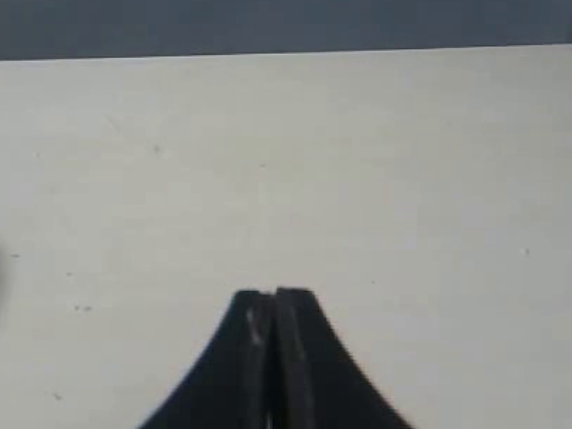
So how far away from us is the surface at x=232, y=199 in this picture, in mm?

Depth: 476 mm.

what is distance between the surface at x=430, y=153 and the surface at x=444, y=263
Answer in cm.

About 12.9 cm.

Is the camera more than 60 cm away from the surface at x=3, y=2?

Yes

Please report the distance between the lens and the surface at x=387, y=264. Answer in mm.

Around 422 mm.

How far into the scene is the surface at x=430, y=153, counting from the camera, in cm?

About 52.6 cm from the camera.

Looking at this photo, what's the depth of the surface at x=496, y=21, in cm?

89.9 cm from the camera.

